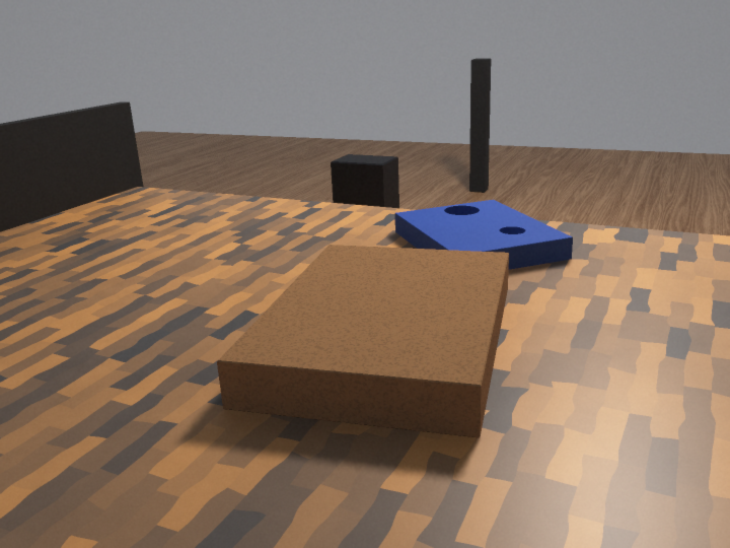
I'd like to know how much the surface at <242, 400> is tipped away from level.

90 deg.

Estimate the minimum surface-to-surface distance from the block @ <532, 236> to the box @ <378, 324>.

23 mm.

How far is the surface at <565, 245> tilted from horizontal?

90 deg.

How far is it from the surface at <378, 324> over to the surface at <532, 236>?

279 mm.

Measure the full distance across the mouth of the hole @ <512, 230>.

28 mm.

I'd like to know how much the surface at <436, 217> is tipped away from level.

0 deg.

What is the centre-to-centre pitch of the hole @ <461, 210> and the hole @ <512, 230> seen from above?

96 mm.

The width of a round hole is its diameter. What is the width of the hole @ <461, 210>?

42 mm.

